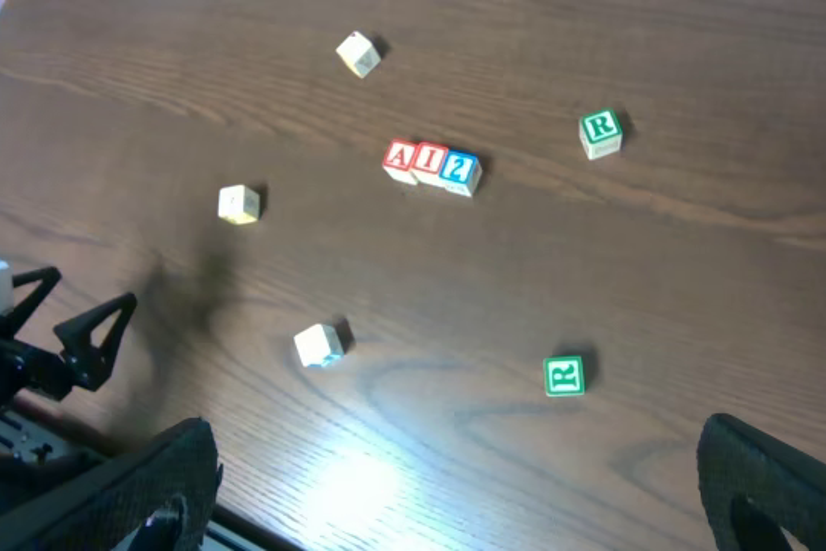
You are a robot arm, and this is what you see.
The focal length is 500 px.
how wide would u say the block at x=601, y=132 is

34 millimetres

